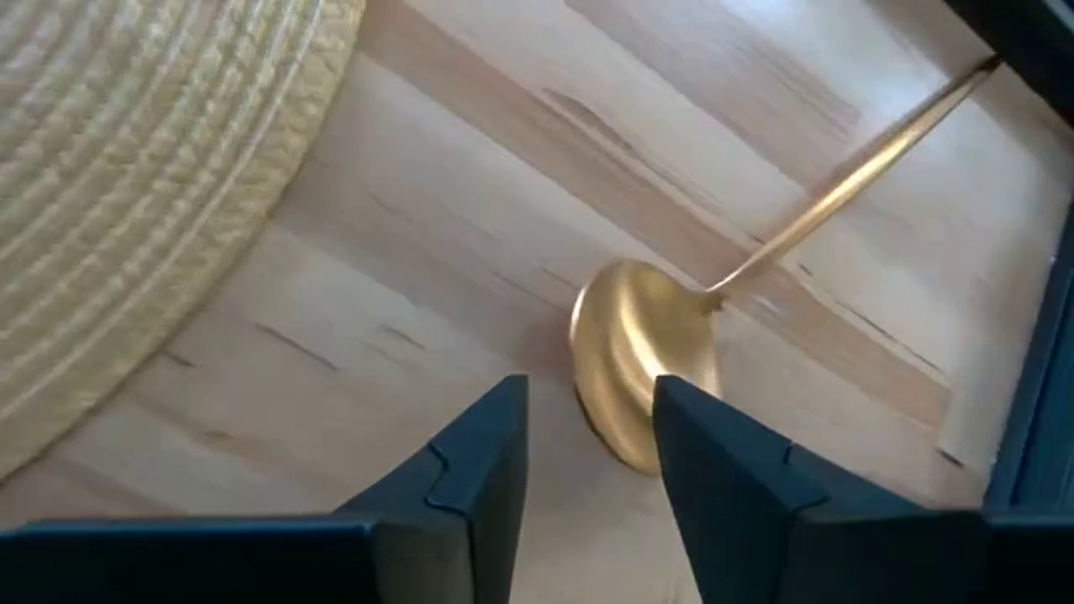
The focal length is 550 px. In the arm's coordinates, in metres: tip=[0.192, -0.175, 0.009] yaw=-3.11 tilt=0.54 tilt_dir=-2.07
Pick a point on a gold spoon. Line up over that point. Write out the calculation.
Gold spoon: at (640, 319)
Going straight down, the gripper lands at: (550, 388)
Offset right in the image ≈ 0.023 m
Offset up in the image ≈ 0.017 m
Image right, in the arm's axes = (cos(yaw), sin(yaw)) = (cos(-3.11), sin(-3.11)) = (-1.000, -0.032)
Image up, in the arm's axes = (-sin(yaw), cos(yaw)) = (0.032, -1.000)
Move = offset right × image right + offset up × image up = 0.023 × (-1.000, -0.032) + 0.017 × (0.032, -1.000) = (-0.022, -0.018) m
New position = tip + move = (0.192, -0.175) + (-0.022, -0.018) = (0.170, -0.193) m
Length of the move = √((-0.022)² + (-0.018)²) = 0.028 m
Lined up to begin with (within 0.02 m)? 0.028 ≥ 0.02, so no
